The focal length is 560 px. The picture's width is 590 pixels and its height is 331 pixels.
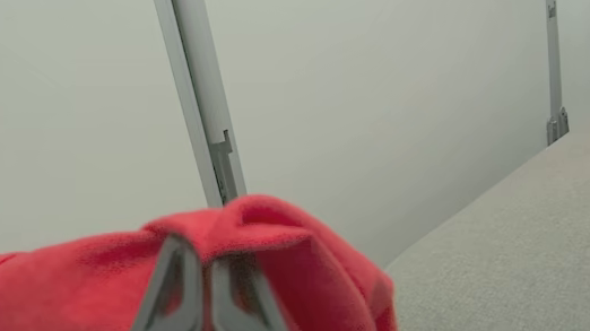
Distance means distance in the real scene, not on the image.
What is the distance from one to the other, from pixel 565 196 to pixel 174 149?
0.478 m

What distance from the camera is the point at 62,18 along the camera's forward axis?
611mm

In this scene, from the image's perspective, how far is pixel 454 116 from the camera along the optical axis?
122.3 centimetres

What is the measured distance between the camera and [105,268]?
0.344ft

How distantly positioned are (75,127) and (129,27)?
14.3 cm

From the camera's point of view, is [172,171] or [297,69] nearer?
[172,171]

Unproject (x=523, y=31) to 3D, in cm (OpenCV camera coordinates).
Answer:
(53.3, -31.4, 140.2)

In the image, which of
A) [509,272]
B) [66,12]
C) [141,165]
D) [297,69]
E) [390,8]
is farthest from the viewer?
[390,8]

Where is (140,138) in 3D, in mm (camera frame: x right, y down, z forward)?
(-196, -35, 694)

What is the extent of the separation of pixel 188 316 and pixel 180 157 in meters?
0.675

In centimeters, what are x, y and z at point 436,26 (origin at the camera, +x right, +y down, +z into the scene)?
(27.1, -26.8, 114.0)

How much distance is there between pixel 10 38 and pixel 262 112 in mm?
374

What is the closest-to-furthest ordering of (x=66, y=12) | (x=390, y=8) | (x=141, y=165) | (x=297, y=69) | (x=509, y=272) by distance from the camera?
(x=509, y=272) → (x=66, y=12) → (x=141, y=165) → (x=297, y=69) → (x=390, y=8)

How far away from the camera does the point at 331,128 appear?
37.36 inches

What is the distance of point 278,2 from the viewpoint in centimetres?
84.3

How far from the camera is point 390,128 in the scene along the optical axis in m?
1.065

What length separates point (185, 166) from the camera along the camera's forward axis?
2.452 feet

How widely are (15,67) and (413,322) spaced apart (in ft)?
1.609

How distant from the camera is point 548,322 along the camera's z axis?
48.2cm

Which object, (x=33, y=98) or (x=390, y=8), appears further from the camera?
(x=390, y=8)

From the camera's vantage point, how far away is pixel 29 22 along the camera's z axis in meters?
0.584

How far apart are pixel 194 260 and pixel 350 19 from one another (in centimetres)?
91.6
